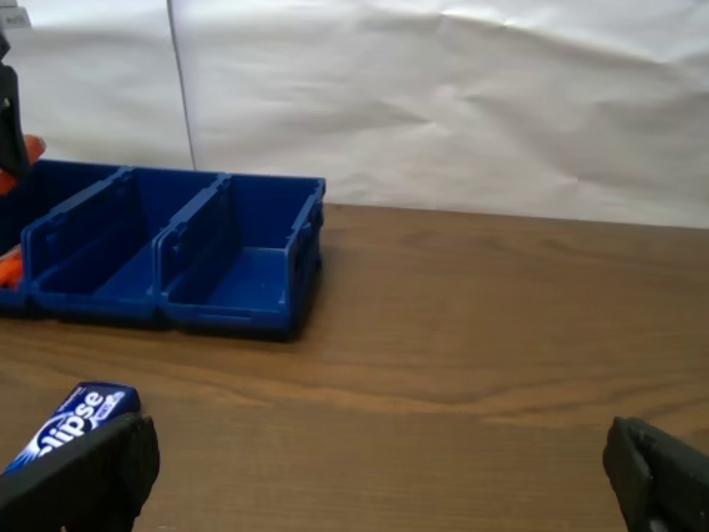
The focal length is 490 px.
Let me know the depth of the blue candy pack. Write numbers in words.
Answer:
Twenty-nine centimetres
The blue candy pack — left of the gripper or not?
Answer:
Yes
